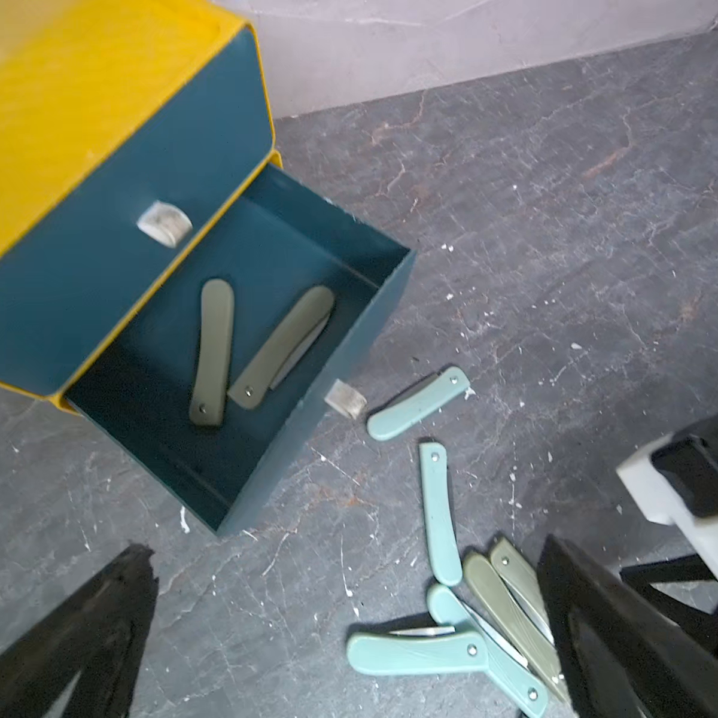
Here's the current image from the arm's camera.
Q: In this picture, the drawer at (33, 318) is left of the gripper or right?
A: I'm going with left.
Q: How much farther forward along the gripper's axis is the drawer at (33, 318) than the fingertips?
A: Around 9.3 cm to go.
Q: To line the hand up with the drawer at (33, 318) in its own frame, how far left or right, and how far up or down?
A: Shift 13.3 cm left and 2.1 cm up.
